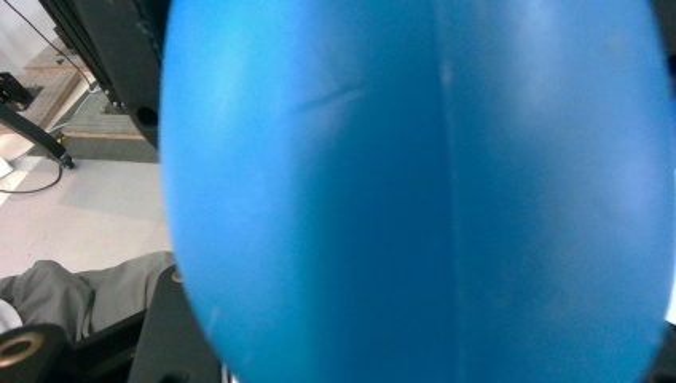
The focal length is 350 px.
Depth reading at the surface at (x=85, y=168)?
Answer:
The camera is 1.3 m from the surface at (x=85, y=168).
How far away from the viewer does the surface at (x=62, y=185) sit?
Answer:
About 1.3 m.
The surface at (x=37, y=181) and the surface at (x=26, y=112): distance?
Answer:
Around 0.4 m.
